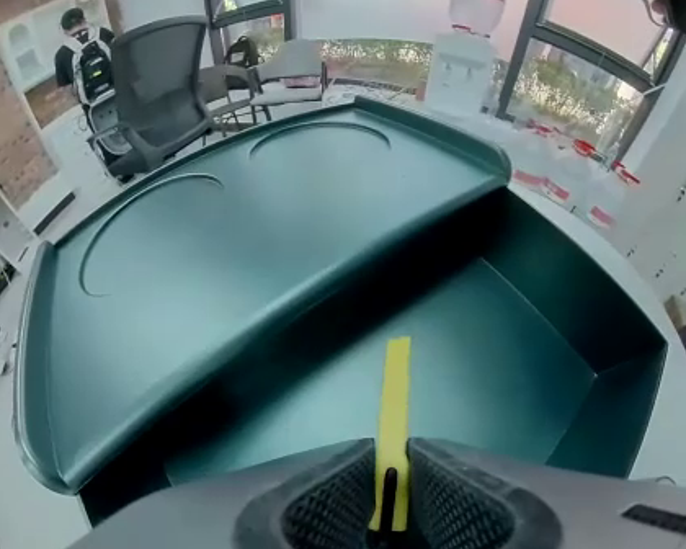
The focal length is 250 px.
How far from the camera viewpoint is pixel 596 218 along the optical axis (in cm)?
111.7

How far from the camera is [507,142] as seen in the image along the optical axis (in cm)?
137.2

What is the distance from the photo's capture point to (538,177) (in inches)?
50.17

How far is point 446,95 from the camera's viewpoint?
1.231 meters

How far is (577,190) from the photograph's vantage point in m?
1.140

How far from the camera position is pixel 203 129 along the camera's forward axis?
1286mm

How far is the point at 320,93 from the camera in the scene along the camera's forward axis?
160.6 centimetres

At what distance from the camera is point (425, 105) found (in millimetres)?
1334

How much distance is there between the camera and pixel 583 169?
106.1cm
